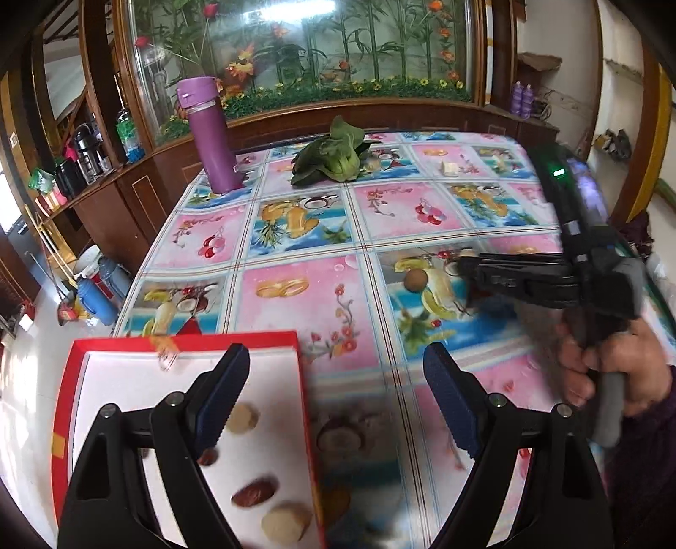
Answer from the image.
From this vantage point, how far off is the purple flask at pixel (x=209, y=135)?
34.4 centimetres
the depth at the spot at pixel (x=158, y=328)?
22.5 centimetres
What's the depth of the small pale block at pixel (x=449, y=168) in this frame?
38.0 centimetres
From this vantage point, how far off is the red date at pixel (x=254, y=492)?
11.5 centimetres
Can you tell how far the spot at pixel (x=508, y=269) is from the camera?
13.3 centimetres
what is distance of the green leafy vegetable at pixel (x=334, y=158) to the camera
35.8 centimetres
